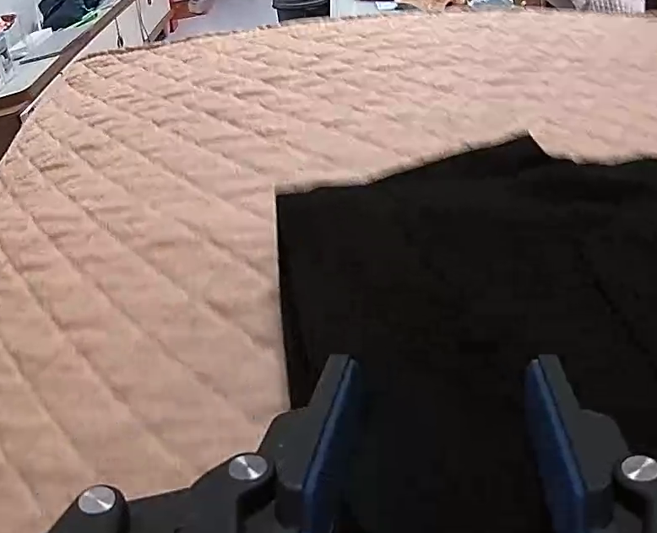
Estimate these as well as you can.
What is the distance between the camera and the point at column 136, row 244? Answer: It's roughly 27.1 cm from the lens.
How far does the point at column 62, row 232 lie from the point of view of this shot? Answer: I'd estimate 28.6 cm.
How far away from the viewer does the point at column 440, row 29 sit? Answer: Looks like 44.6 cm.
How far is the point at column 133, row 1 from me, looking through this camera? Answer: Estimated at 207.1 cm.
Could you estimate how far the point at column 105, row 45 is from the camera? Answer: 182.7 cm or so.
